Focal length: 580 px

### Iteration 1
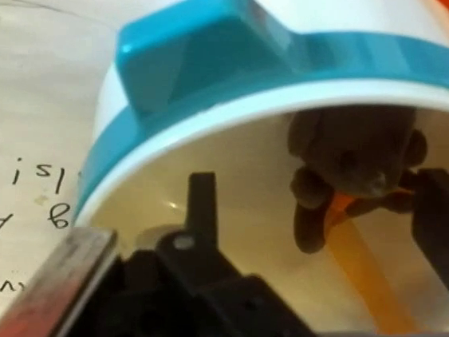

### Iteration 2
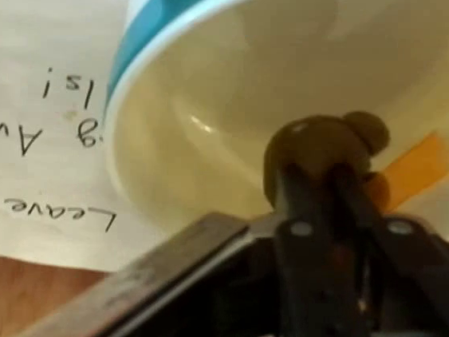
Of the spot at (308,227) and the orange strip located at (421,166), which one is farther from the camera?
The orange strip located at (421,166)
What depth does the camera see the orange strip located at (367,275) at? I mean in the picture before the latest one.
7.5 inches
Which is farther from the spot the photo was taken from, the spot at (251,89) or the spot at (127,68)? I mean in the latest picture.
The spot at (251,89)
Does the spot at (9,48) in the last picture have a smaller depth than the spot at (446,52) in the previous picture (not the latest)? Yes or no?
No
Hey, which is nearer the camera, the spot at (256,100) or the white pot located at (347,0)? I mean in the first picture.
The spot at (256,100)
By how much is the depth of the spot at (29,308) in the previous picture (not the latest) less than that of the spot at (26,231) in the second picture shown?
7.3 inches
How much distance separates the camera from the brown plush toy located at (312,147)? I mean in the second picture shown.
6.7 inches
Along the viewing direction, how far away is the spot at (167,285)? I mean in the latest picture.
4.2 inches
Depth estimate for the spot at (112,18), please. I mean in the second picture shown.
7.7 inches
